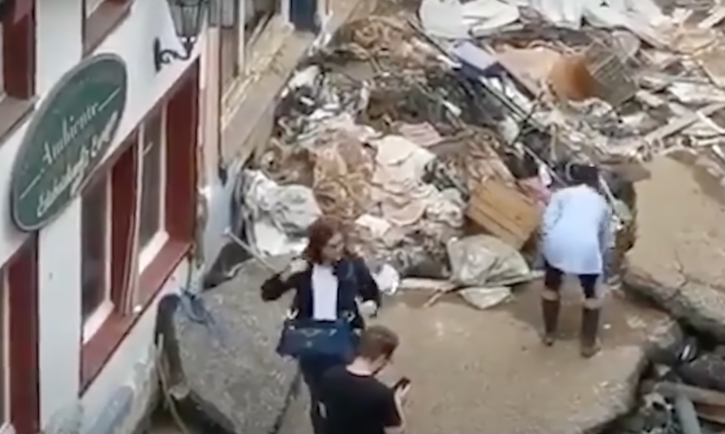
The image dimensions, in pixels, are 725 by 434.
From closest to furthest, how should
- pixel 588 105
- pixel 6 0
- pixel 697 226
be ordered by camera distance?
pixel 6 0 → pixel 697 226 → pixel 588 105

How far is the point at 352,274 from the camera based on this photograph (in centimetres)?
1112

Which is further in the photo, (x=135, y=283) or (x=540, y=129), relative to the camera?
(x=540, y=129)

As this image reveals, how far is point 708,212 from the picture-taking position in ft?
50.3

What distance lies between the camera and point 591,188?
13.0 m

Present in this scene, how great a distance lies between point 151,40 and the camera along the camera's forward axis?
38.8ft

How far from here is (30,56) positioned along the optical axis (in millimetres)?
9891

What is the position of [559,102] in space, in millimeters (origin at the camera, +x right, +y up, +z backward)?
(1830, 1065, -17734)

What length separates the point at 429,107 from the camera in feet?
55.8

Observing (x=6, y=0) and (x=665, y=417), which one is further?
(x=665, y=417)

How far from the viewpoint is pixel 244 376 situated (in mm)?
12750

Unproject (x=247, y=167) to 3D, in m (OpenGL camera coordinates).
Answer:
(-0.92, 0.39, -15.13)

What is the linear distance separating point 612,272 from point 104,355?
14.7ft

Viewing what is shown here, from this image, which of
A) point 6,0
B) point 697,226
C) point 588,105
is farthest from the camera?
point 588,105

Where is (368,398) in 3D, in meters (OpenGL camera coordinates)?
(0.03, -0.94, -9.88)

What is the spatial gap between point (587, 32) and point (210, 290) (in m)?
7.36

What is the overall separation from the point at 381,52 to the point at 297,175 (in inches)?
122

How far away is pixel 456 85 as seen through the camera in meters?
17.5

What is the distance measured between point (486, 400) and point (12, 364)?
138 inches

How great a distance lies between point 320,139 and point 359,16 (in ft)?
11.4

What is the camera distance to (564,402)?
12.7 metres

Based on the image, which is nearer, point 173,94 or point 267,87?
point 173,94

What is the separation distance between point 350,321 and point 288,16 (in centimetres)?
692
